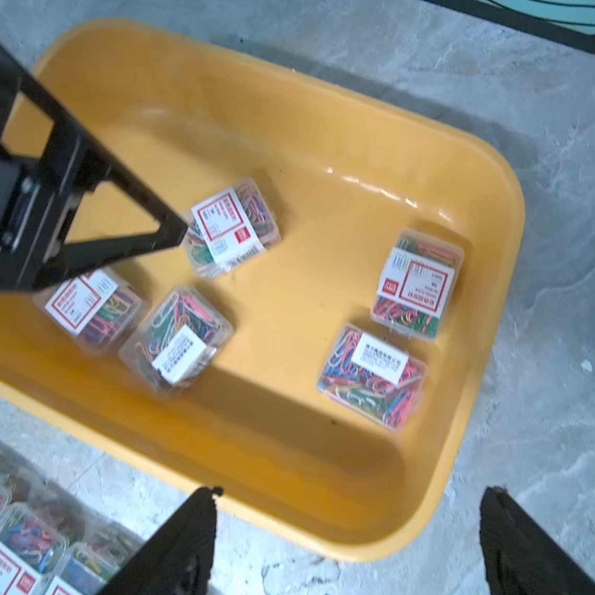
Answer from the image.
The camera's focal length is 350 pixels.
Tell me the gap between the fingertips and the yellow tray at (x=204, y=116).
0.328 meters
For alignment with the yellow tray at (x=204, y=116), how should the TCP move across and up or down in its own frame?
0.126 meters to the left, 0.092 meters up
